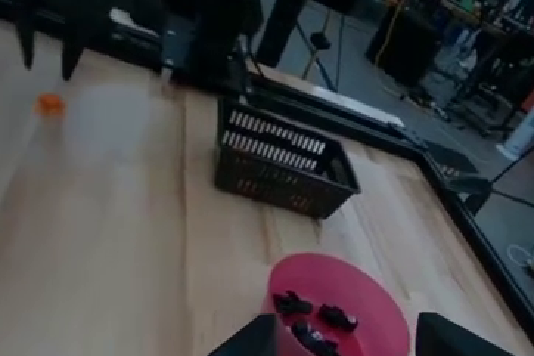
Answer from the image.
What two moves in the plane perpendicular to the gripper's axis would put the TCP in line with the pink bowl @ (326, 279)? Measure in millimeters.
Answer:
right 11 millimeters, down 112 millimeters
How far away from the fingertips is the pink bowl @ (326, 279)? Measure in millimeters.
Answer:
300 millimeters
